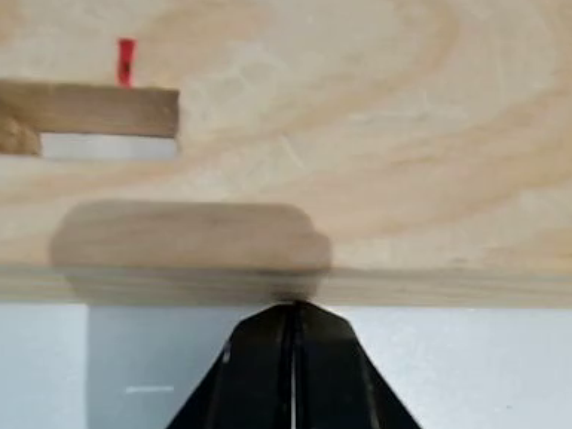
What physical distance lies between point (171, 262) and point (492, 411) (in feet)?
0.283

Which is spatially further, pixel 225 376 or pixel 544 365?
pixel 544 365

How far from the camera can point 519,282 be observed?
9.1 centimetres

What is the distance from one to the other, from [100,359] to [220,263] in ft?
0.147

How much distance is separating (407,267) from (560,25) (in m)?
0.067

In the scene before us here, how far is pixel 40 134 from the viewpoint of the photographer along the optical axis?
0.102 m

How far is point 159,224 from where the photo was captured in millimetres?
80

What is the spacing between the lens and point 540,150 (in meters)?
0.093

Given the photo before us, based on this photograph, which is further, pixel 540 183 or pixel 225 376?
pixel 540 183

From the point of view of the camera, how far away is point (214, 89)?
0.295 ft

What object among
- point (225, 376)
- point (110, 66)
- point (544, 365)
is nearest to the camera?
point (225, 376)

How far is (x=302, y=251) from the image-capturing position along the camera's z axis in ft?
0.265

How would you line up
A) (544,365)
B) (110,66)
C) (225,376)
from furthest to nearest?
(544,365), (110,66), (225,376)

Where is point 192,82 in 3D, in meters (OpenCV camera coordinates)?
(-0.017, -0.024, 0.090)

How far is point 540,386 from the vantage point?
0.108 m

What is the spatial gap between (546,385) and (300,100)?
92 mm

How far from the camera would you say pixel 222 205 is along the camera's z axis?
82mm

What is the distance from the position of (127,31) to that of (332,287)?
0.062 metres

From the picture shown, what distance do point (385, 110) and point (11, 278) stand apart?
7.8 cm

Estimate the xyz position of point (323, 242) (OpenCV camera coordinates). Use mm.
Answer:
(7, 5, 82)

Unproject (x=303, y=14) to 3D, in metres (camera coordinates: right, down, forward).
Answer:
(0.004, -0.039, 0.098)

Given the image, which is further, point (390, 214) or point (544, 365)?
point (544, 365)

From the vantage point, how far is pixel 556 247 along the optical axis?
8.5cm
